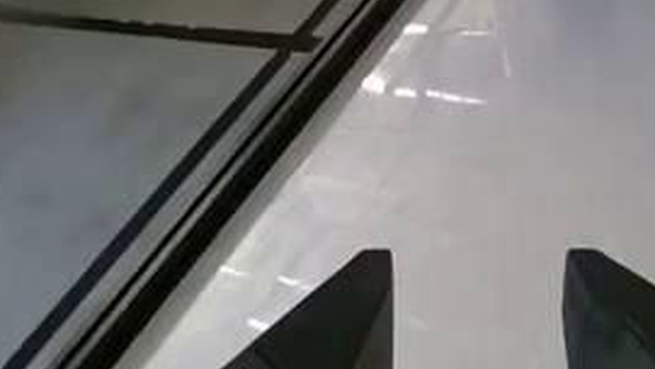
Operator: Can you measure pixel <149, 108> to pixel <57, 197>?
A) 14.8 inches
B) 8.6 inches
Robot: A
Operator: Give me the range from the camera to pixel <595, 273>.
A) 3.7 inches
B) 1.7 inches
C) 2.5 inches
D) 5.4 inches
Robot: A
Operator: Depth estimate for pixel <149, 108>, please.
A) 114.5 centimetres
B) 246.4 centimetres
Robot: B
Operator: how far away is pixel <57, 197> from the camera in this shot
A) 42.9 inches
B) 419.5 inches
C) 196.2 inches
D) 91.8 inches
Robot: D
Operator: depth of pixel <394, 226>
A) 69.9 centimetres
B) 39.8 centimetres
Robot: B
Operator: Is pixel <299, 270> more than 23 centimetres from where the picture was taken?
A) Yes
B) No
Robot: A
